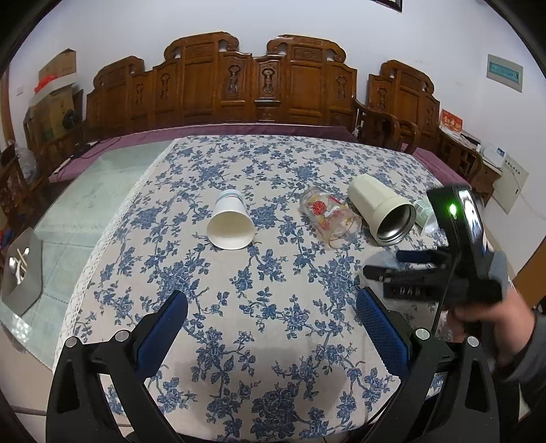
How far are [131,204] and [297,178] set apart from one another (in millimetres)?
390

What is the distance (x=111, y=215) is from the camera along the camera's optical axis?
36.2 cm

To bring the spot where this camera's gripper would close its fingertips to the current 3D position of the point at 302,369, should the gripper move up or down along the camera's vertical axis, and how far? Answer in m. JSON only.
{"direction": "down", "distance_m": 0.119}

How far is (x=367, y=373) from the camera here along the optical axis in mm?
188

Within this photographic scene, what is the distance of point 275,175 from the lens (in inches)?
19.15

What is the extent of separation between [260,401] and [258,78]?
58.22 inches

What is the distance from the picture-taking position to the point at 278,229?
35.7 cm

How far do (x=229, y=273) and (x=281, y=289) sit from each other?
2.98 inches

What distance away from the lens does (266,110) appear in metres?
1.20

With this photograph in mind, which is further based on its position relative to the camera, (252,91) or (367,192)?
(252,91)

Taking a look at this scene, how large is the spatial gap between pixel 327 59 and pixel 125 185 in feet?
4.58

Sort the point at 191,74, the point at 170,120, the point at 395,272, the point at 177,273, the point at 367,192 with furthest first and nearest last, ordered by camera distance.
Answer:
the point at 170,120, the point at 191,74, the point at 367,192, the point at 177,273, the point at 395,272

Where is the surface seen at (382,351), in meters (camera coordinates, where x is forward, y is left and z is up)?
(0.078, -0.052, -0.057)

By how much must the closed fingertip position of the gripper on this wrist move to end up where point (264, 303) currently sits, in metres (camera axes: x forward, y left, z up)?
(0.127, 0.010, -0.057)

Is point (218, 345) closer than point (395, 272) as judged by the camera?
No

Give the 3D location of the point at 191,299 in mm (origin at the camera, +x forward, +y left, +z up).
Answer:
(252, 107, -89)

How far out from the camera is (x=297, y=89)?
44.27 inches

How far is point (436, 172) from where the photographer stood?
87.9cm

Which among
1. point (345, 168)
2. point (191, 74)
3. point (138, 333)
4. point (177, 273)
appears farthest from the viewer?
point (191, 74)

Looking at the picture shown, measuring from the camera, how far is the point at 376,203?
0.32 metres

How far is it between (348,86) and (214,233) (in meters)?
1.41

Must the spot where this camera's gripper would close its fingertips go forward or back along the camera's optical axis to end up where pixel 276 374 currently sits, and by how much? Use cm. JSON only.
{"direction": "forward", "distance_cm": 6.2}

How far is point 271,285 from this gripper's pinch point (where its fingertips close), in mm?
151

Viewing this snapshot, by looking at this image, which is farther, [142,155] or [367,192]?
[142,155]

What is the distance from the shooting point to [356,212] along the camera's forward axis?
402 mm

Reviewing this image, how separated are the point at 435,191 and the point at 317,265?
0.20 metres

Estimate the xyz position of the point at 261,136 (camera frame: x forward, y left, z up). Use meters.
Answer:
(0.691, 0.040, 0.336)
